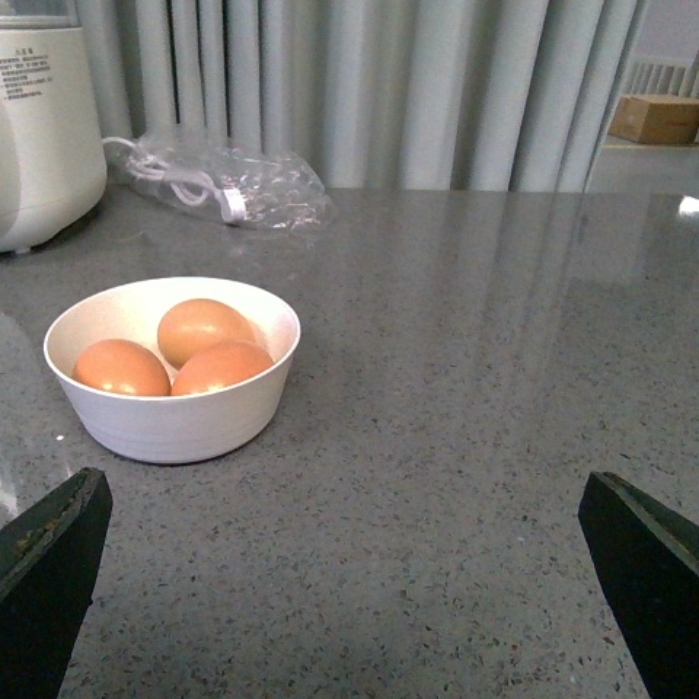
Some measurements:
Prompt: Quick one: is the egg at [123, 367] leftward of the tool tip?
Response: yes

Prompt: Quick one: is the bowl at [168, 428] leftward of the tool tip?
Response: yes

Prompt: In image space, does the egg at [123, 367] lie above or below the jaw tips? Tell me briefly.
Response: In the photo, the egg at [123, 367] is above the jaw tips.

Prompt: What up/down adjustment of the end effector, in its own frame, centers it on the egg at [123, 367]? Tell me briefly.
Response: Move the gripper 0.061 m down.

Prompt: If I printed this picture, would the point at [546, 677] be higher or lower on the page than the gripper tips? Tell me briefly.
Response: In the picture, the point at [546, 677] appears lower than the gripper tips.

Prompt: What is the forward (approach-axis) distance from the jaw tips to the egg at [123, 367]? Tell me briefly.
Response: Approximately 0.141 m.

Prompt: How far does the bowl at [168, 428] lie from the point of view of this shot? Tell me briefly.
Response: About 0.237 m.

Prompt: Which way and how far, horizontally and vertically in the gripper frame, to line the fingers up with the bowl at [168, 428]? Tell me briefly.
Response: The gripper should go 0.057 m left and 0.074 m down.

